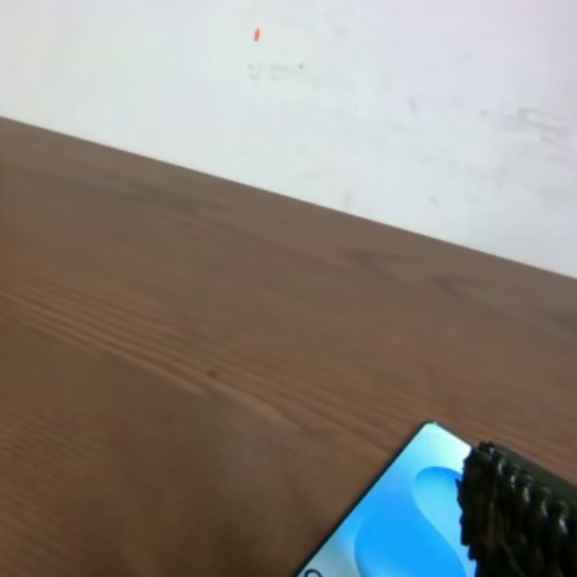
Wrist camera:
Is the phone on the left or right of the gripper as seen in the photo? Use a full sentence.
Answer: In the photo, the phone is found to the right of the gripper.
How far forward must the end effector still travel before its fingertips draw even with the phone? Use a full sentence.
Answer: Ignoring sideways offset, the phone is ahead of the fingertips along the gripper's axis by 11.0 centimetres.
